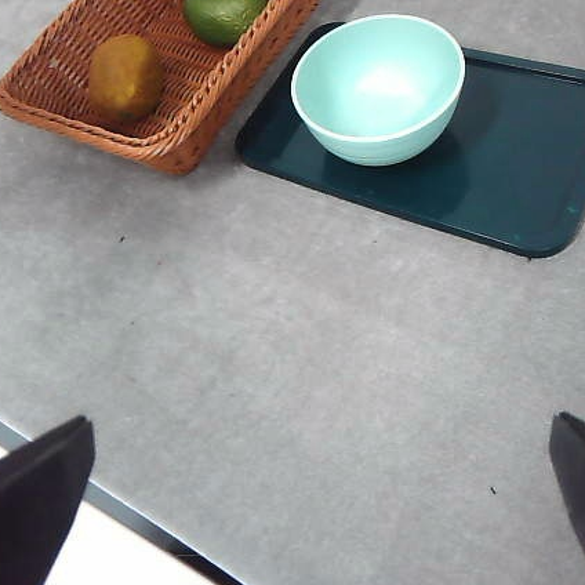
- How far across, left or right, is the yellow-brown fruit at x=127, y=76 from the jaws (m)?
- Left by 0.153 meters
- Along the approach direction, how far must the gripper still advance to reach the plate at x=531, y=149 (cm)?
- ~34.2 centimeters
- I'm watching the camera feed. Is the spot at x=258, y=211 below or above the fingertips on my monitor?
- Above
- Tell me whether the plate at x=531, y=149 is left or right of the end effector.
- Right
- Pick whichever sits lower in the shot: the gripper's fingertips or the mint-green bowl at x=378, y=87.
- The gripper's fingertips
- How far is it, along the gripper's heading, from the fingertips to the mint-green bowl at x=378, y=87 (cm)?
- ~39.5 centimeters
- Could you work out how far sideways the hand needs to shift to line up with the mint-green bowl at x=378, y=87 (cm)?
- Right by 4.4 centimeters
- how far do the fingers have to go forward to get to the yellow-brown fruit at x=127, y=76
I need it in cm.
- ~41.5 centimeters
